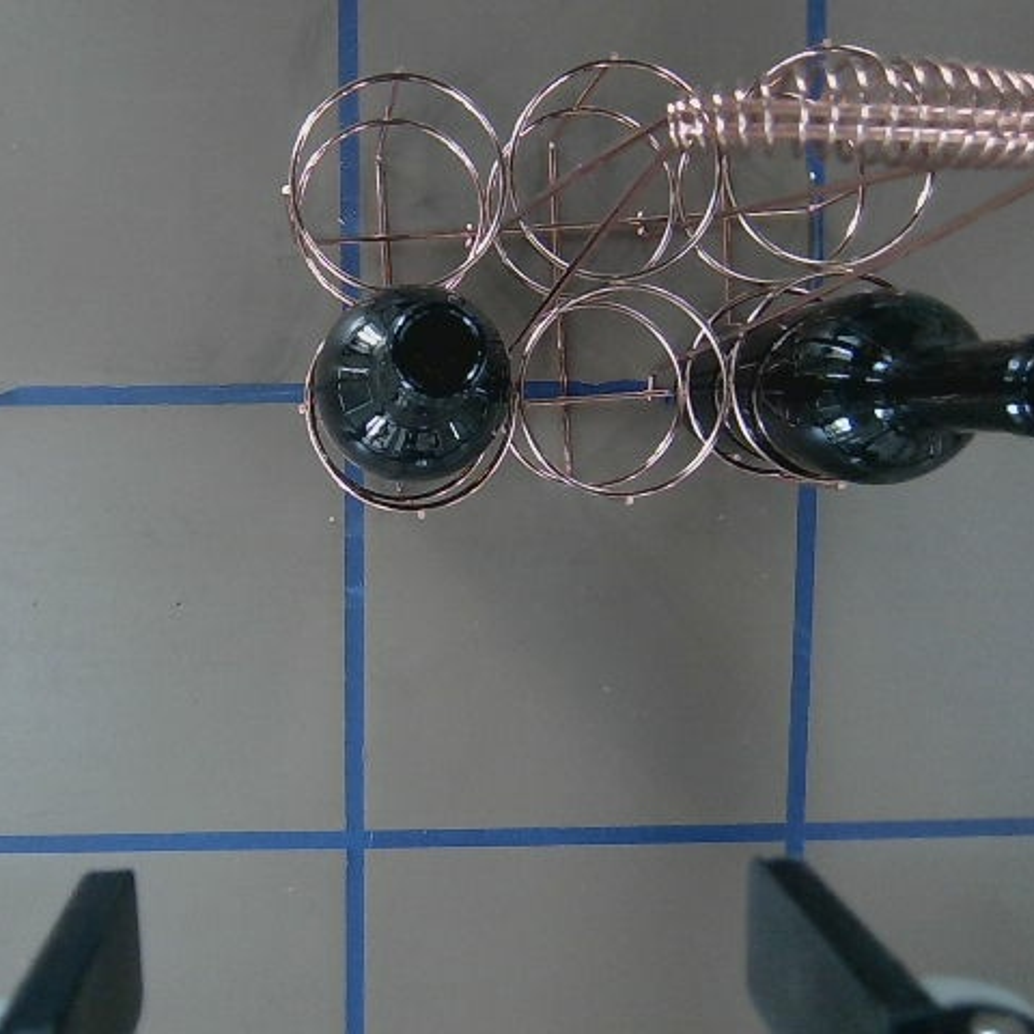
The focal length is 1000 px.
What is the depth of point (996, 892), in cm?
54.7
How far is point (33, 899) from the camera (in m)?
0.54
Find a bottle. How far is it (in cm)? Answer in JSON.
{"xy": [412, 367], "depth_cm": 26.2}
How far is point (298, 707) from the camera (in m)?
0.53
